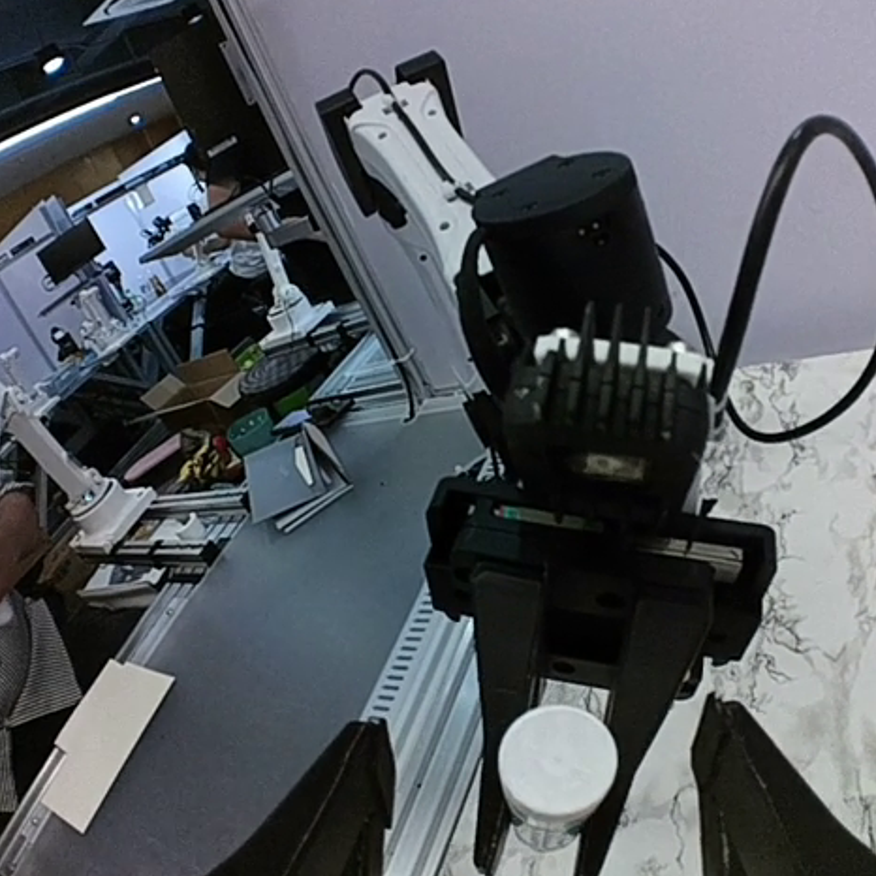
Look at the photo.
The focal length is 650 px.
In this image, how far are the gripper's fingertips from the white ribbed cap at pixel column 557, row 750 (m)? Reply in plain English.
I estimate 0.015 m.
